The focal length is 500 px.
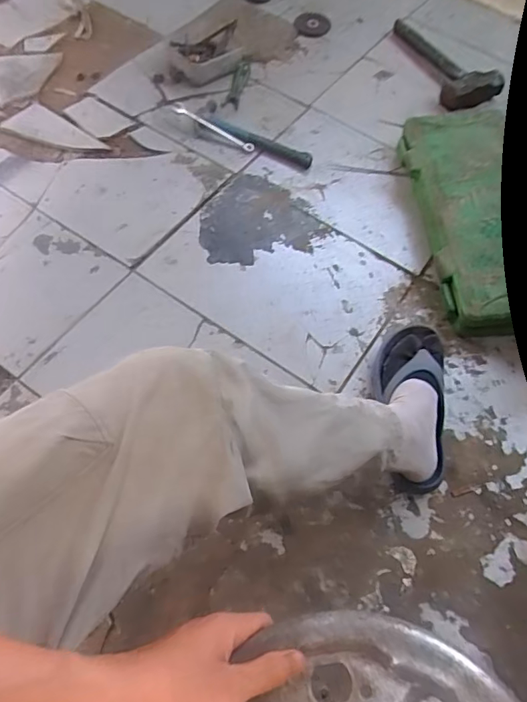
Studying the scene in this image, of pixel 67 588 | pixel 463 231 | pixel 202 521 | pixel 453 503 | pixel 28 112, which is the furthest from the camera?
pixel 28 112

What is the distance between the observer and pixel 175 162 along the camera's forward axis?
981 millimetres

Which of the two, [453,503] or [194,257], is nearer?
[453,503]

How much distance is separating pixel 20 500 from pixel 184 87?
100.0 cm

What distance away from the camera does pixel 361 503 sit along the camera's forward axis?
68.5 centimetres

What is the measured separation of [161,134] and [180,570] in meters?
0.824

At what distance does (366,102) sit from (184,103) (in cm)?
38.6

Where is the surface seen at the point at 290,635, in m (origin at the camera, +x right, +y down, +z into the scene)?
(0.020, 0.206, 0.360)

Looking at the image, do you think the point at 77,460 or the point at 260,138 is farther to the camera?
the point at 260,138

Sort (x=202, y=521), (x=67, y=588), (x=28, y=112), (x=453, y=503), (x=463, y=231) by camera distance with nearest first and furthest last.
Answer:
(x=67, y=588) < (x=202, y=521) < (x=453, y=503) < (x=463, y=231) < (x=28, y=112)

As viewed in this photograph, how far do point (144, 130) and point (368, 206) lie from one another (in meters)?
0.480

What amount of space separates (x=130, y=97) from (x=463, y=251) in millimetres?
757

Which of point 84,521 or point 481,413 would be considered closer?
point 84,521

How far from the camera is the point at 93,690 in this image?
0.278 meters

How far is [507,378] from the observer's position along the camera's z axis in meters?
0.791

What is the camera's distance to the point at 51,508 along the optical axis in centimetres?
30.6

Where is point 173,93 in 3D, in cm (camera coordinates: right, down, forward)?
(-19.3, -55.2, 106.5)

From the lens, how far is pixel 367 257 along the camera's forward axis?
88.2 cm

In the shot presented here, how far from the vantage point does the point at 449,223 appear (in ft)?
2.776

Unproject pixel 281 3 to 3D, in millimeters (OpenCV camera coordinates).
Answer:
(43, -841, 1199)

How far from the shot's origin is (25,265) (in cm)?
83.9

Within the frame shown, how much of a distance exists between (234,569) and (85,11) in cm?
125.8

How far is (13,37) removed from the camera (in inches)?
42.86
